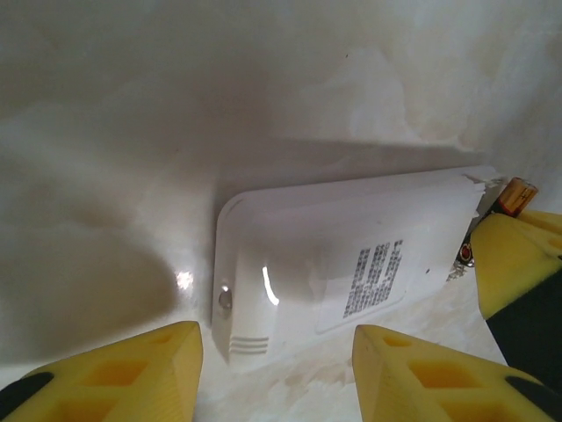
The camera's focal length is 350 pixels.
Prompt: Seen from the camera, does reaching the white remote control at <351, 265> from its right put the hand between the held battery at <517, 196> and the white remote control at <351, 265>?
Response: yes

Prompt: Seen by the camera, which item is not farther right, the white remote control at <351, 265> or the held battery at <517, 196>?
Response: the white remote control

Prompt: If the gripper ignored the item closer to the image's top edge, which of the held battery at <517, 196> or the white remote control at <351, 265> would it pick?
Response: the white remote control

